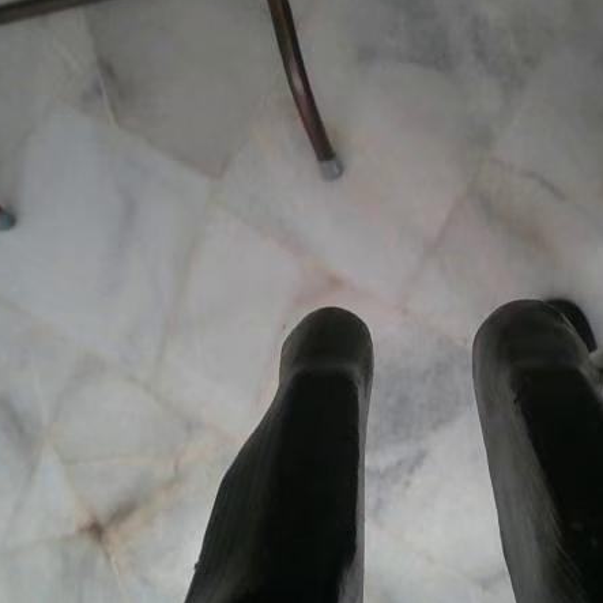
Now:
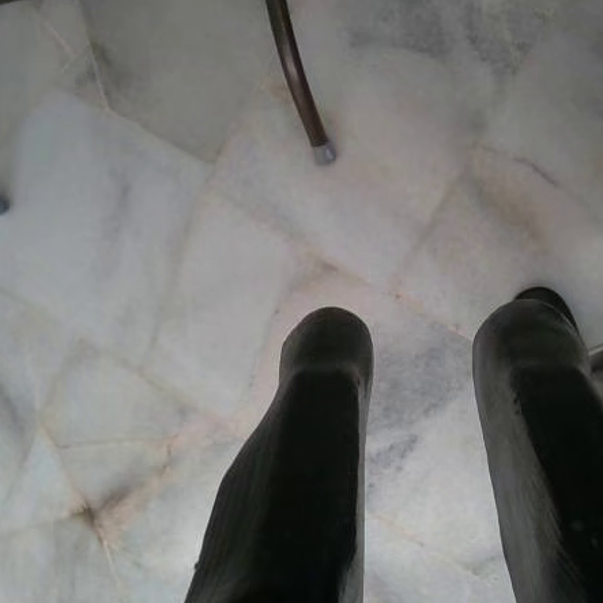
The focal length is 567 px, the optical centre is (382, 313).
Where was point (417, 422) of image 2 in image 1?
[425, 437]
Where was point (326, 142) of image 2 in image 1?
[332, 156]
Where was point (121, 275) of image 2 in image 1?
[128, 290]
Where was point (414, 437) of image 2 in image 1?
[422, 452]
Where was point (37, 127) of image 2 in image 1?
[43, 143]
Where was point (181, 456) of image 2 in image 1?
[188, 472]
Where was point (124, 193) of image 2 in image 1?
[130, 209]
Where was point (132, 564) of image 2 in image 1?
[140, 580]
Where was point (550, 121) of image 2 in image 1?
[558, 135]
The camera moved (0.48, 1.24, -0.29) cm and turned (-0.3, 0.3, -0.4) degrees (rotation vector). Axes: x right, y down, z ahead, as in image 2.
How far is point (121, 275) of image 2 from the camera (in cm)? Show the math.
Same point in image 1: (128, 290)
Lens distortion: small
Corrected for the turn = (128, 290) rotated by (0.3, -0.3, 0.4) degrees = (125, 285)
Parallax in y = 285 - 275 = 10 px
Pixels from centre = 285 - 313 = -28 px
Depth = (focal length * move down - pixels from centre * move ahead) / parallax = (567 * 1.24 - (-28) * (-0.29)) / 10 = (703.08 - 8.12) / 10 = 694.96 / 10 = 69.5 cm
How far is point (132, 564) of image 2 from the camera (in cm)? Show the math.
Same point in image 1: (140, 580)
Lens distortion: small
Corrected for the turn = (140, 580) rotated by (0.3, -0.3, 0.4) degrees = (135, 575)
Parallax in y = 575 - 564 = 11 px
Pixels from centre = 575 - 313 = 262 px
Depth = (focal length * move down - pixels from centre * move ahead) / parallax = (567 * 1.24 - 262 * (-0.29)) / 11 = (703.08 - (-75.98)) / 11 = 779.06 / 11 = 70.8 cm
